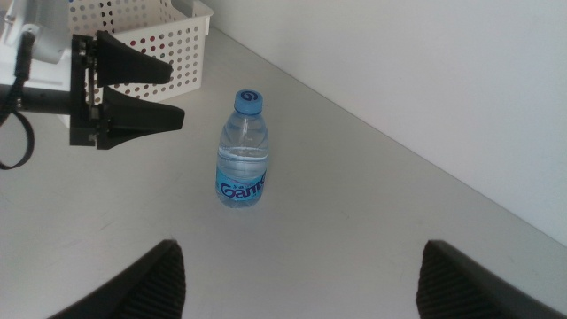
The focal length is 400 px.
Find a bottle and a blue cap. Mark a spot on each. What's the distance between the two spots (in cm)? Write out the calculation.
Bottle: pixel (243, 144), depth ~ 46.2 cm
Blue cap: pixel (249, 100), depth ~ 44.4 cm
Offset in the image plane ~ 4.9 cm
Depth offset = 46.2 - 44.4 = 1.8 cm
Total distance = sqrt(offset in the image plane**2 + depth offset**2) = sqrt(4.9**2 + 1.8**2) = 5.2 cm
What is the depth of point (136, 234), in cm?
50.0
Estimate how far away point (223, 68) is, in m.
0.821
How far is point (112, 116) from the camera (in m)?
0.334
